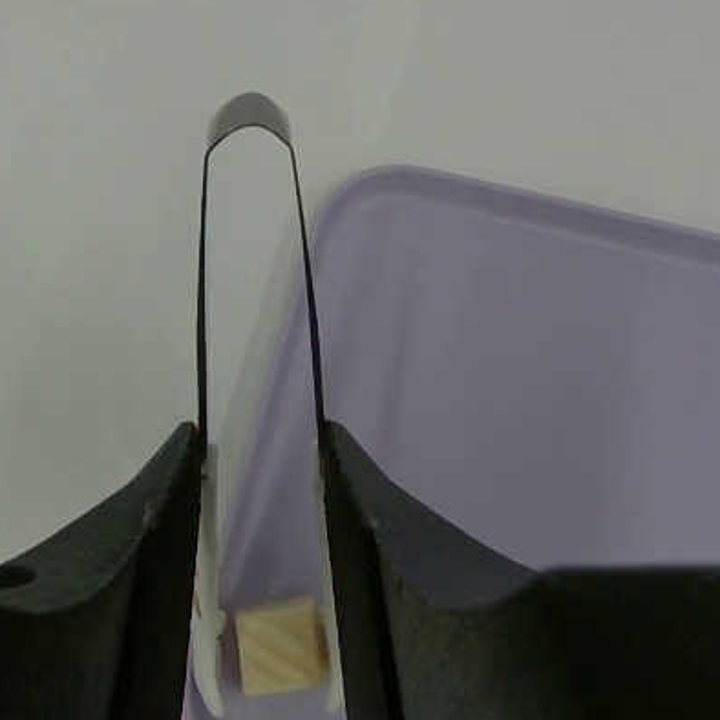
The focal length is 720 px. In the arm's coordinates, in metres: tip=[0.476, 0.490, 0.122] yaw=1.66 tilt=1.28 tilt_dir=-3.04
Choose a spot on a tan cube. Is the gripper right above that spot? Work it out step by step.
Tan cube: pixel (280, 635)
Spot straight below the gripper: (271, 522)
Error right in the image ≈ 0.002 m
Error up in the image ≈ -0.035 m
Image right, in the arm's axes = (cos(yaw), sin(yaw)) = (cos(1.66), sin(1.66)) = (-0.089, 0.996)
Image up, in the arm's axes = (-sin(yaw), cos(yaw)) = (-0.996, -0.089)
Move = error right × image right + error up × image up = 0.002 × (-0.089, 0.996) + (-0.035) × (-0.996, -0.089) = (0.035, 0.005) m
Goal = tip + move = (0.476, 0.490) + (0.035, 0.005) = (0.511, 0.495) m
Distance to move = √(0.035² + 0.005²) = 0.035 m
Lined up (within 0.02 m)? 0.035 ≥ 0.02, so no
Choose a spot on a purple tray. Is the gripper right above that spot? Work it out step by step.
Purple tray: pixel (596, 386)
Spot straight below the gripper: (271, 522)
Error right in the image ≈ 0.115 m
Error up in the image ≈ 0.046 m
Image right, in the arm's axes = (cos(yaw), sin(yaw)) = (cos(1.66), sin(1.66)) = (-0.089, 0.996)
Image up, in the arm's axes = (-sin(yaw), cos(yaw)) = (-0.996, -0.089)
Move = error right × image right + error up × image up = 0.115 × (-0.089, 0.996) + 0.046 × (-0.996, -0.089) = (-0.056, 0.110) m
Goal = tip + move = (0.476, 0.490) + (-0.056, 0.110) = (0.420, 0.600) m
Distance to move = √((-0.056)² + 0.110²) = 0.123 m
Lined up (within 0.02 m)? 0.123 ≥ 0.02, so no
